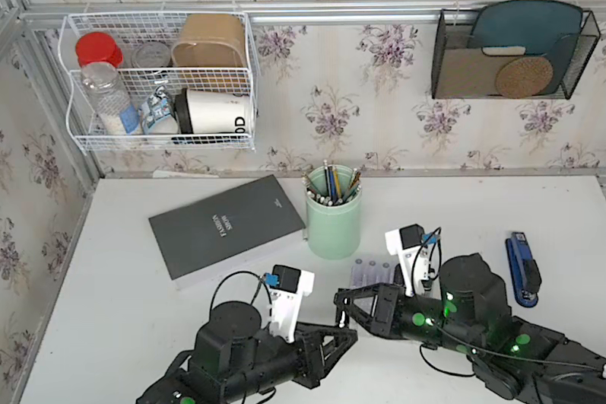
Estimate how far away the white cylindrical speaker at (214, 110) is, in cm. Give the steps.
Endpoints: (175, 110), (252, 110)
True span ≈ 12.8 cm
Apparent span = 252 - 175 = 77 px
Focal length ≈ 560 px
Depth = focal length * true span / apparent span = 560 * 12.8 / 77 = 93.1 cm
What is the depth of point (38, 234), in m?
1.068
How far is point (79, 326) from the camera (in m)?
0.989
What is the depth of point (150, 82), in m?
0.949
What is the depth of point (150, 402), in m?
0.573
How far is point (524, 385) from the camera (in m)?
0.586
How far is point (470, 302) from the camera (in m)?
0.595
